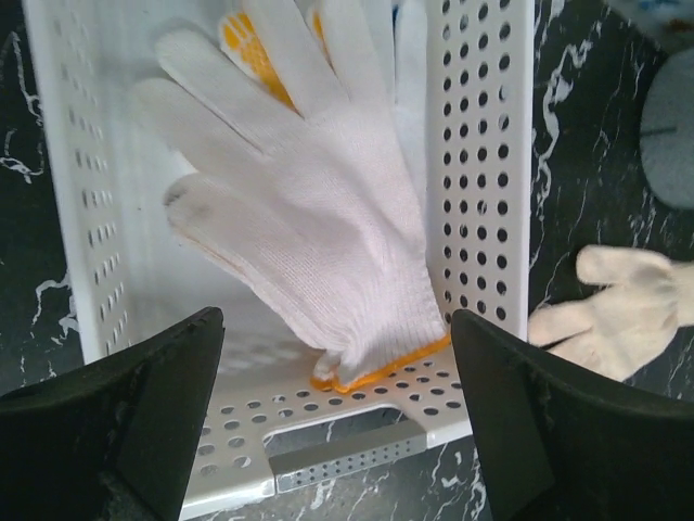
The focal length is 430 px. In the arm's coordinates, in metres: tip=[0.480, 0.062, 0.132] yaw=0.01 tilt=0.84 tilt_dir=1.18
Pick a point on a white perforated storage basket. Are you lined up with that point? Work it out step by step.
White perforated storage basket: at (483, 163)
Spot straight below the gripper: (293, 293)
Offset right in the image ≈ 0.116 m
Offset up in the image ≈ 0.066 m
Image right, in the arm's axes = (cos(yaw), sin(yaw)) = (cos(0.01), sin(0.01)) = (1.000, 0.010)
Image up, in the arm's axes = (-sin(yaw), cos(yaw)) = (-0.010, 1.000)
Move = offset right × image right + offset up × image up = 0.116 × (1.000, 0.010) + 0.066 × (-0.010, 1.000) = (0.115, 0.067) m
New position = tip + move = (0.480, 0.062) + (0.115, 0.067) = (0.595, 0.129) m
Length of the move = √(0.115² + 0.067²) = 0.133 m
Lined up (within 0.02 m)? 0.133 ≥ 0.02, so no
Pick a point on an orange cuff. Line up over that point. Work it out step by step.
Orange cuff: at (406, 360)
Spot straight below the gripper: (293, 293)
Offset right in the image ≈ 0.074 m
Offset up in the image ≈ -0.048 m
Image right, in the arm's axes = (cos(yaw), sin(yaw)) = (cos(0.01), sin(0.01)) = (1.000, 0.010)
Image up, in the arm's axes = (-sin(yaw), cos(yaw)) = (-0.010, 1.000)
Move = offset right × image right + offset up × image up = 0.074 × (1.000, 0.010) + (-0.048) × (-0.010, 1.000) = (0.074, -0.047) m
New position = tip + move = (0.480, 0.062) + (0.074, -0.047) = (0.554, 0.015) m
Length of the move = √(0.074² + (-0.047)²) = 0.088 m
Lined up already (within 0.02 m)? 0.088 ≥ 0.02, so no
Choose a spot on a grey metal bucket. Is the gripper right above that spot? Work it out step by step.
Grey metal bucket: at (667, 130)
Spot straight below the gripper: (293, 293)
Offset right in the image ≈ 0.321 m
Offset up in the image ≈ 0.105 m
Image right, in the arm's axes = (cos(yaw), sin(yaw)) = (cos(0.01), sin(0.01)) = (1.000, 0.010)
Image up, in the arm's axes = (-sin(yaw), cos(yaw)) = (-0.010, 1.000)
Move = offset right × image right + offset up × image up = 0.321 × (1.000, 0.010) + 0.105 × (-0.010, 1.000) = (0.320, 0.108) m
New position = tip + move = (0.480, 0.062) + (0.320, 0.108) = (0.800, 0.170) m
Length of the move = √(0.320² + 0.108²) = 0.338 m
Lined up (within 0.02 m)? 0.338 ≥ 0.02, so no
